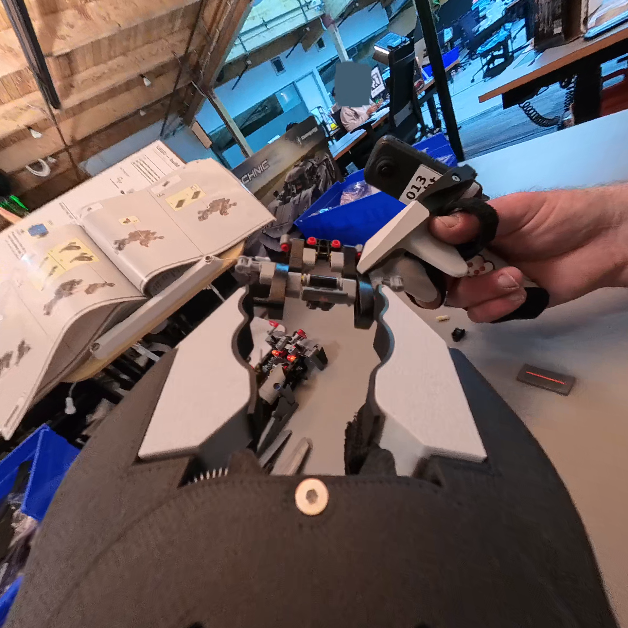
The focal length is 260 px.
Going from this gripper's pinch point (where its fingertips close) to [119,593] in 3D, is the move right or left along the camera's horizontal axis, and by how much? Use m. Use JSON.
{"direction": "left", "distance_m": 0.029}

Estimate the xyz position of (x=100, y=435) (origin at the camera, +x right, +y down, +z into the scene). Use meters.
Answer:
(-0.051, 0.029, 0.064)

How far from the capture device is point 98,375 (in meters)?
1.810

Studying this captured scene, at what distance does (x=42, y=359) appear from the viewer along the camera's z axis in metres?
0.321

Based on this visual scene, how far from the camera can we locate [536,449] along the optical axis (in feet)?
0.199

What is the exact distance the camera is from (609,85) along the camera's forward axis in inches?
54.20

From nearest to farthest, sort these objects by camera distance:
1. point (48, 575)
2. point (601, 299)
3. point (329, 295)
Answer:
1. point (48, 575)
2. point (329, 295)
3. point (601, 299)

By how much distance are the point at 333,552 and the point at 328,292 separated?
11.3cm

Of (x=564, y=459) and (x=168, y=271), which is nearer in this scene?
(x=564, y=459)

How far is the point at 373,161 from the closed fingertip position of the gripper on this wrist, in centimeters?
18.1

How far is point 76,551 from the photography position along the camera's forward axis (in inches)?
1.80

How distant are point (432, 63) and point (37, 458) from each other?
1859 mm

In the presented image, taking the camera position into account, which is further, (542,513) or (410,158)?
(410,158)

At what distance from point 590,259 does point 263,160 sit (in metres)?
0.576

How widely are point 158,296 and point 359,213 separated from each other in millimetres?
374

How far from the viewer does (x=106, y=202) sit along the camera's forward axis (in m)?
0.423

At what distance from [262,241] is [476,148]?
2.958m

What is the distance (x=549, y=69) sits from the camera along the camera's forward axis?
1.091m

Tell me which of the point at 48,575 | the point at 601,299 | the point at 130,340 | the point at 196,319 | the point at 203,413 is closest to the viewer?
the point at 48,575

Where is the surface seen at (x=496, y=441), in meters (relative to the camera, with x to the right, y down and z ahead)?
(0.043, 0.030, 0.062)

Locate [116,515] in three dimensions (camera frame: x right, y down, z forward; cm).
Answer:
(-3.8, 3.8, 5.0)

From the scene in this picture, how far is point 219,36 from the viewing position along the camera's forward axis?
4.695 metres

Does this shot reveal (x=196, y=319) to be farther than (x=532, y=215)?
Yes

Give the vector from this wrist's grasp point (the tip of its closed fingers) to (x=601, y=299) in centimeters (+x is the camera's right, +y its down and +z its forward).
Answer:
(25.3, 0.3, 8.0)

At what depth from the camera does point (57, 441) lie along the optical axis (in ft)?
1.577

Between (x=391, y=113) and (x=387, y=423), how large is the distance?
259.3 centimetres

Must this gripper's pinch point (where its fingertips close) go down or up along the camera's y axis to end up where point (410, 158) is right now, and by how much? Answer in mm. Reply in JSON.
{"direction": "up", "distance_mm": 131}
